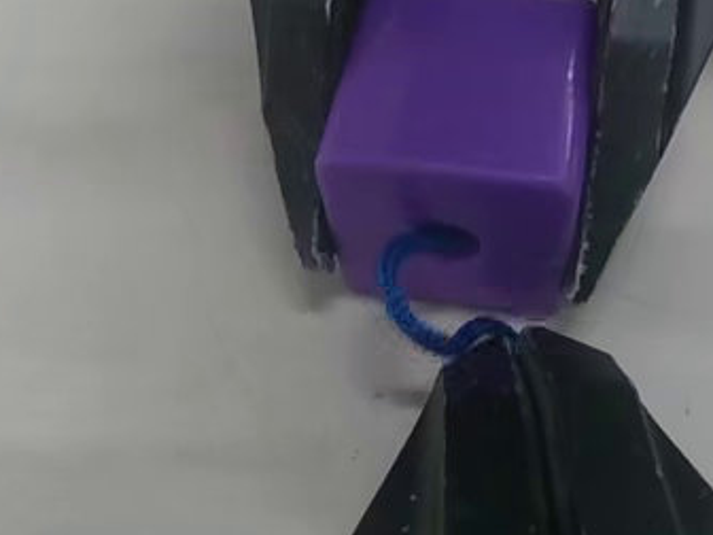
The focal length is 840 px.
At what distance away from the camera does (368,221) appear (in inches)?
3.79

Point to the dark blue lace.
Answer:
(400, 302)

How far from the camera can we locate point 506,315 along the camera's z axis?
107mm

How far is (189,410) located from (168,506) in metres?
0.012

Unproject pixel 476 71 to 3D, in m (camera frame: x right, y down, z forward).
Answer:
(0.014, -0.022, 0.096)

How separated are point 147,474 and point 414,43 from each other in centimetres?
6.0

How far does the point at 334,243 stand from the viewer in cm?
10.6

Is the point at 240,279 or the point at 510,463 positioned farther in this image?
the point at 240,279

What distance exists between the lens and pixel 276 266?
118mm

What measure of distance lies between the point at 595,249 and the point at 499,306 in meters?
0.015

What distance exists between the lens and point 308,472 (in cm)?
10.0

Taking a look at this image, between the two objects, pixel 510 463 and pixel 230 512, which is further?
pixel 230 512

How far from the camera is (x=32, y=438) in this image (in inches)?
4.19

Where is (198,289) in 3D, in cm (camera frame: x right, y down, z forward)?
(-2.1, 0.3, 11.7)

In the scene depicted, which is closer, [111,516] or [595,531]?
[595,531]

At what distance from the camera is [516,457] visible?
0.069 meters

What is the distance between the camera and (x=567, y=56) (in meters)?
0.095

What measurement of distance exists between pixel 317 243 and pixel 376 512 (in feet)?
0.142
